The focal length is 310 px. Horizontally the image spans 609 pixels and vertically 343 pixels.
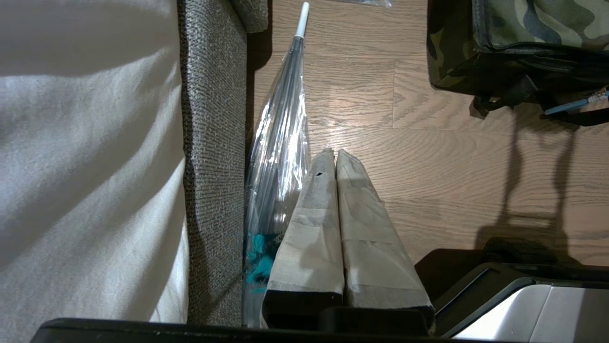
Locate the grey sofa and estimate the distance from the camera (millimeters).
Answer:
(214, 166), 327 millimeters

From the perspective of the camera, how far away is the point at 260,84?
1.970 ft

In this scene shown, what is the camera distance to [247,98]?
0.60 m

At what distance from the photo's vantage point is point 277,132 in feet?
1.84

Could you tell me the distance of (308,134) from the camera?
59.4cm

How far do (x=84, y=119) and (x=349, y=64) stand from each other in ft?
1.70

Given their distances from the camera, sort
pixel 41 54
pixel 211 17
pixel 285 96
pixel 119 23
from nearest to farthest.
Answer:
pixel 41 54
pixel 119 23
pixel 211 17
pixel 285 96

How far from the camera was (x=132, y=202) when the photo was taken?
0.626 ft

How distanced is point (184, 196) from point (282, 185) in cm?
26.1

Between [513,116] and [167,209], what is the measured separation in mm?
623

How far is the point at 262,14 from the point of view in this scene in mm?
431

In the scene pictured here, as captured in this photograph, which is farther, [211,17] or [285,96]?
[285,96]

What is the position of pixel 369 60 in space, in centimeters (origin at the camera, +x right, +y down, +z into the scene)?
(12.5, -22.0, 58.7)

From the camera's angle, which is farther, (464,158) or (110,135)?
(464,158)

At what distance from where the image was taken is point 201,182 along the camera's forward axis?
11.59 inches

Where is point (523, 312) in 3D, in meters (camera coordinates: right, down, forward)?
(0.234, 0.146, 0.326)

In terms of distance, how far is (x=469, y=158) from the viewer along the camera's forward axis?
0.58 meters

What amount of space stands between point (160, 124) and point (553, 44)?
48.7 centimetres
